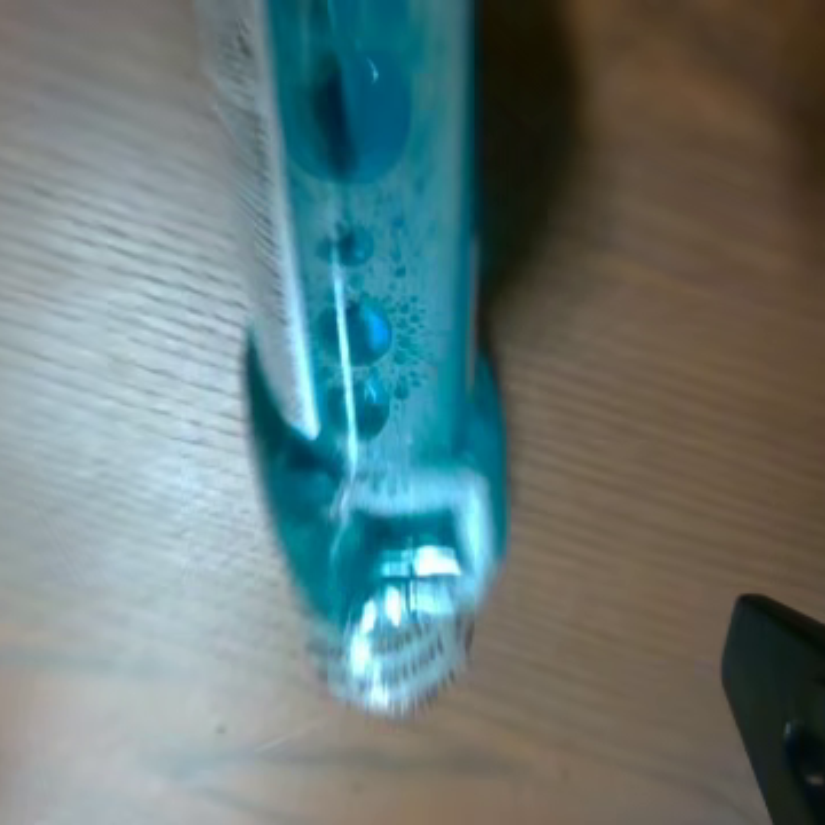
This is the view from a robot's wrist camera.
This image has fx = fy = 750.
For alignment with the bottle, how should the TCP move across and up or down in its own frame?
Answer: 0.3 centimeters right and 7.1 centimeters up
